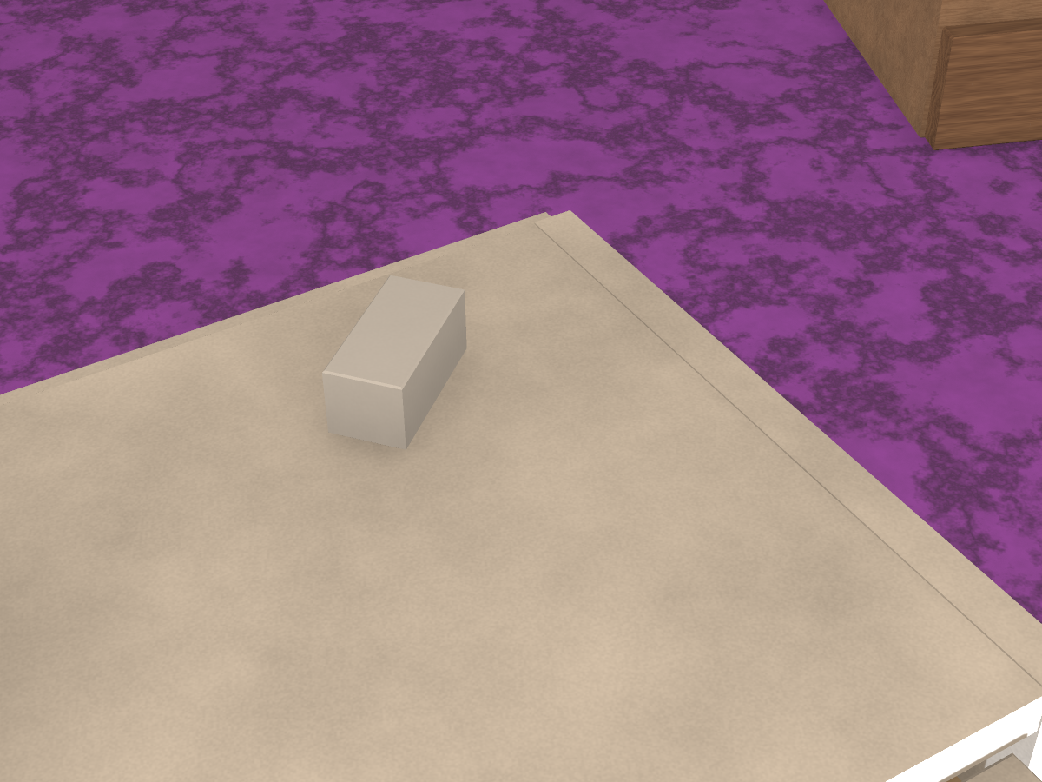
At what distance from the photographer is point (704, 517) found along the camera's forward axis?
14.48 inches

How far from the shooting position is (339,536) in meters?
0.364

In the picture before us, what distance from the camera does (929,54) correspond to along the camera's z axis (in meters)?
2.789

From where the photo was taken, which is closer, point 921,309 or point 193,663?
point 193,663

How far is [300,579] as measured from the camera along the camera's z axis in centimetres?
35.4

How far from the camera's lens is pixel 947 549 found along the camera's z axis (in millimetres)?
359

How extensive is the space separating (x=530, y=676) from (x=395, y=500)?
0.060 m

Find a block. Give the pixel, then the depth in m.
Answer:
[395,361], 0.381 m

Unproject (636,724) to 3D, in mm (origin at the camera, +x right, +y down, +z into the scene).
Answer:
(22, 65, 323)

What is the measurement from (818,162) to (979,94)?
28.9cm

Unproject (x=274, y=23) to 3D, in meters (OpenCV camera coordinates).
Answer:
(-0.482, -0.718, 3.233)

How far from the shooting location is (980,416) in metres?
2.296

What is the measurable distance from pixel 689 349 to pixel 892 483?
1.837 m

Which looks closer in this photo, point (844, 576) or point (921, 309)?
point (844, 576)

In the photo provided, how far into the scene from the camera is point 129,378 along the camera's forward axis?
0.408 m

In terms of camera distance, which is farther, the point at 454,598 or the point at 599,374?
the point at 599,374

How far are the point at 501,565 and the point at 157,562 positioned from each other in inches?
2.94

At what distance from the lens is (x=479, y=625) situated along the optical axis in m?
0.343
